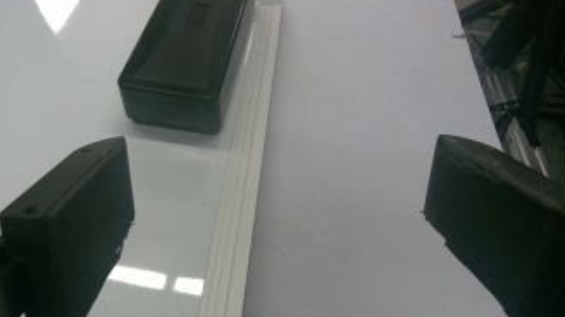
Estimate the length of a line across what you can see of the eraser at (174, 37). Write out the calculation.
Real size ≈ 5.0 cm
Opposite edges: (143, 29), (232, 52)
Size in pixels = √((232 - 143)² + (52 - 29)²) = 92 px
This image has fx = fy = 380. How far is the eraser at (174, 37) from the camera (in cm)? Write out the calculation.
Depth = focal length · real size / size in pixels = 380 · 5.0 / 92 = 20.7 cm
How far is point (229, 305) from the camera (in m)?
0.154
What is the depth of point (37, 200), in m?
0.069
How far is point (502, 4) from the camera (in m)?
1.136
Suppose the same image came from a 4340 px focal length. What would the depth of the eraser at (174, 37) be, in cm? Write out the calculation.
Depth = focal length · real size / size in pixels = 4340 · 5.0 / 92 = 235.9 cm
